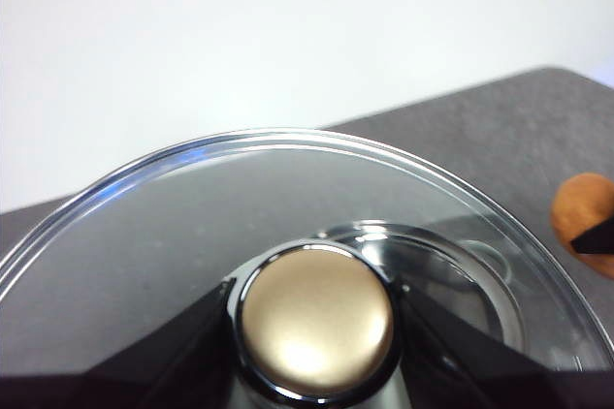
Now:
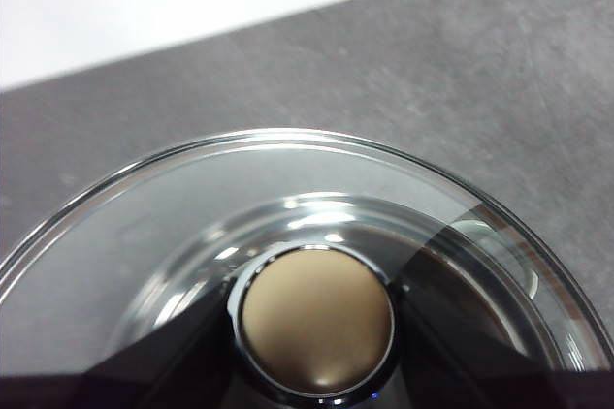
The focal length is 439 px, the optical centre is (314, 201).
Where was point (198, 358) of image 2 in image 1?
on the gripper
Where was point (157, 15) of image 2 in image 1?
[255, 124]
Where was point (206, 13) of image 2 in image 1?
[288, 121]
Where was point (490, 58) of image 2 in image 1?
[503, 149]
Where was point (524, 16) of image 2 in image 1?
[532, 118]
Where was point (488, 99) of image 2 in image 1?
[501, 177]
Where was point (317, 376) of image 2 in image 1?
moved
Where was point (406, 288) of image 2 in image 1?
on the gripper
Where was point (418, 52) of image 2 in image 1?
[446, 145]
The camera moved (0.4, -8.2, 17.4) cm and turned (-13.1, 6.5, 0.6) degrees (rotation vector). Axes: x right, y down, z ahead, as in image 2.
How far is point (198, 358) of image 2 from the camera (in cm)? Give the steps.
Match in image 1: it moves with the camera, so can't triangulate
Depth by eye ≈ 9.3 cm
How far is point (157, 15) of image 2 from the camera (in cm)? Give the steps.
Match in image 1: (255, 124)
Lens distortion: small
With the camera's turn undone = (255, 124) rotated by (13.1, -6.5, -0.6) degrees = (195, 12)
Disparity in x = 195 - 157 = 38 px
Pixels from centre = 195 - 314 = -119 px
Depth = (focal length · move right - pixels from centre · move ahead) / disparity = (439 · 0.4 - (-119) · 17.4) / 38 = (175.6 - (-2070.6)) / 38 = 2246.2 / 38 = 59.1 cm
